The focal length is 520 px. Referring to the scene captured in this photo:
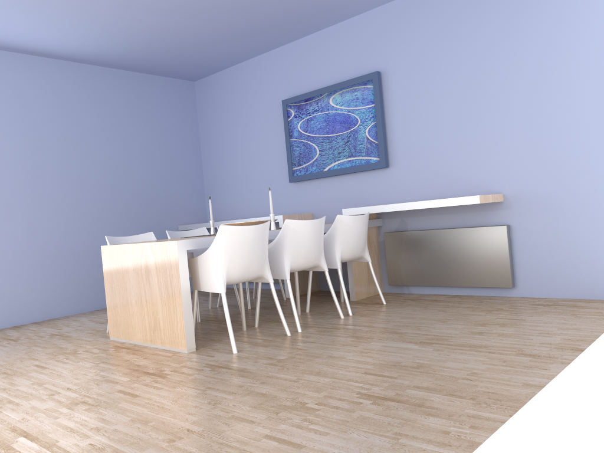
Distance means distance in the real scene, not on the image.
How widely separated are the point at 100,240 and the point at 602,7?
5.10 m

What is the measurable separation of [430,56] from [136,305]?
3.20m

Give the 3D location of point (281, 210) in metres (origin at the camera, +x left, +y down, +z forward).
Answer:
(0.24, -0.18, 5.94)

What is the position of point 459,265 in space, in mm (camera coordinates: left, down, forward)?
(-1339, 334, 4455)

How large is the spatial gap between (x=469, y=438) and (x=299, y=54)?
4.64 m

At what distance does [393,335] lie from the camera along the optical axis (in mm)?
3303

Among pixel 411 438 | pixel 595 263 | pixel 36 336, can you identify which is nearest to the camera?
pixel 411 438

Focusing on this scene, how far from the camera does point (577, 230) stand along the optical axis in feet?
12.8

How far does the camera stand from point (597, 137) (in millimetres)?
3757

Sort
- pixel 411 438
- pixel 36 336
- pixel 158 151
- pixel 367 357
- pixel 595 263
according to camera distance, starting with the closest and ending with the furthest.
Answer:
pixel 411 438 < pixel 367 357 < pixel 595 263 < pixel 36 336 < pixel 158 151

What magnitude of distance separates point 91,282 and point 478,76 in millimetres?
4373

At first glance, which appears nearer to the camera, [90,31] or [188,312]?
[188,312]

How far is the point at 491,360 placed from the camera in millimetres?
2588

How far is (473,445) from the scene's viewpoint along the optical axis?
1698mm

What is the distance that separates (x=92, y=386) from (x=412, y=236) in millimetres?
2981

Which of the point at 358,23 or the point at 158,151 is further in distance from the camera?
the point at 158,151

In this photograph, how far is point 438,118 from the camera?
4.57 metres

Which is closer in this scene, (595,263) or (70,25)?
(595,263)

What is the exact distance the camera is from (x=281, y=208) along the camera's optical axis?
5933 millimetres

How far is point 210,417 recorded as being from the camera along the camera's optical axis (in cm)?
217

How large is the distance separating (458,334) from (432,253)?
151 cm

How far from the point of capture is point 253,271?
346cm

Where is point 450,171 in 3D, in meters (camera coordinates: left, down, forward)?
(-1.29, -0.47, 4.54)
